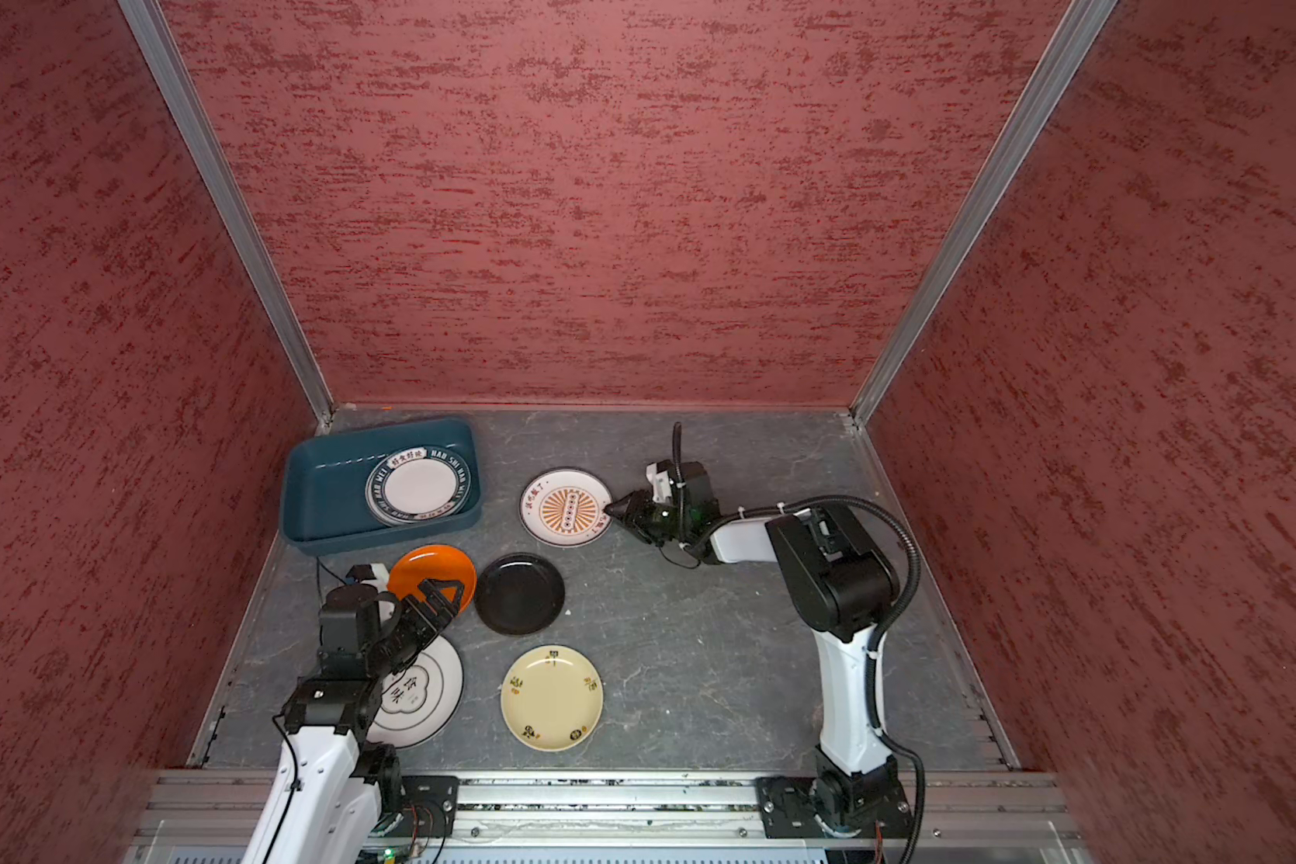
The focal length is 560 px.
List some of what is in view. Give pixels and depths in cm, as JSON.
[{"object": "green lettered rim plate", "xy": [420, 485], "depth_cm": 107.0}, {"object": "pale yellow plate", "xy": [552, 696], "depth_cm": 84.7}, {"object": "orange sunburst pattern plate", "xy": [562, 507], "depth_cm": 106.8}, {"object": "aluminium base rail", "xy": [943, 806], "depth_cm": 77.2}, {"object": "teal plastic bin", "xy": [327, 507], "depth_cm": 106.7}]
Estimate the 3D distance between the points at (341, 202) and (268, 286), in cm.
22.3
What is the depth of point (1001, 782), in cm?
78.9
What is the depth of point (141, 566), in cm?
73.8
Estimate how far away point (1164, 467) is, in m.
0.643
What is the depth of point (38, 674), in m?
0.594
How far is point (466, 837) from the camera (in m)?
0.735
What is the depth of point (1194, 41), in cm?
62.2
